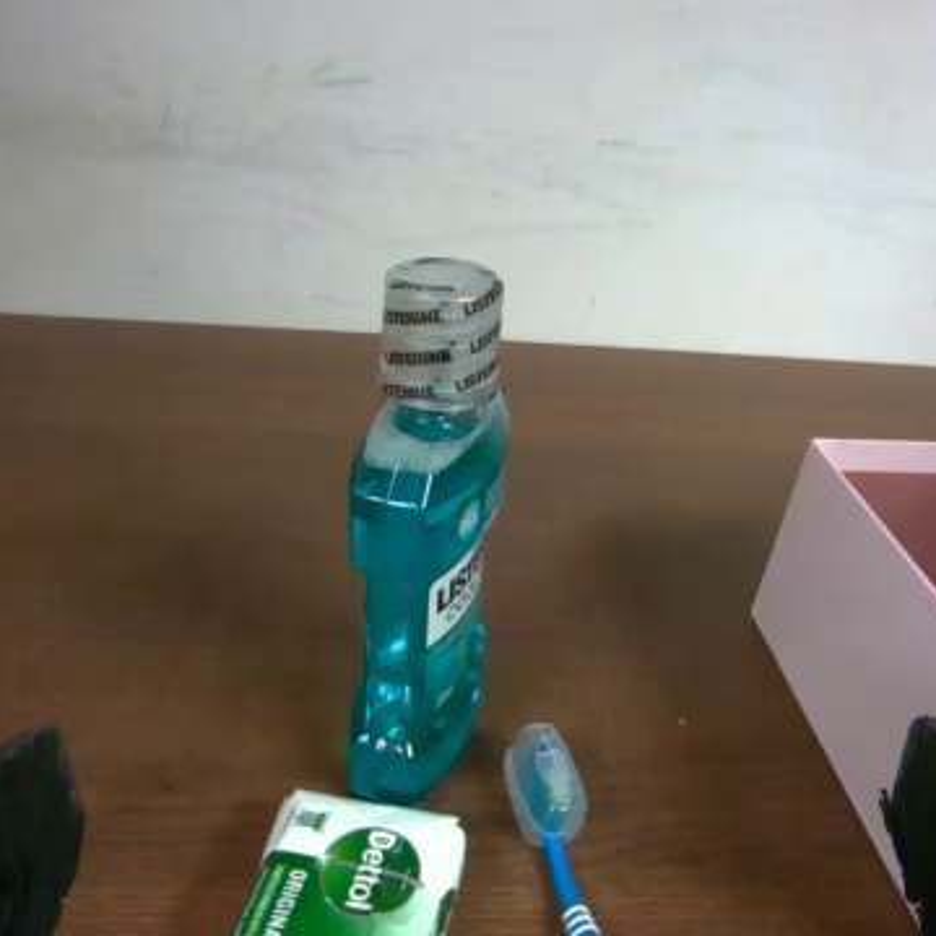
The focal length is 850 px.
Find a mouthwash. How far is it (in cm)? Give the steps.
Position in the image: (427, 573)
Opposite edges: (350, 523), (485, 536)
Size in pixels = √((485 − 350)² + (536 − 523)²) = 136 px
Actual size ≈ 4.0 cm
Distance = focal length × actual size / size in pixels = 850 × 4.0 / 136 = 25.0 cm
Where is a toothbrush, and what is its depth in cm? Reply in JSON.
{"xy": [547, 796], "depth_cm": 27.1}
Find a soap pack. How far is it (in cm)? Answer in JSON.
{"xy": [354, 872], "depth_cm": 22.7}
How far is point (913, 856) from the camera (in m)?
0.091
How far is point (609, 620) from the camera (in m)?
0.375
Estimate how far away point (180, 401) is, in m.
0.506
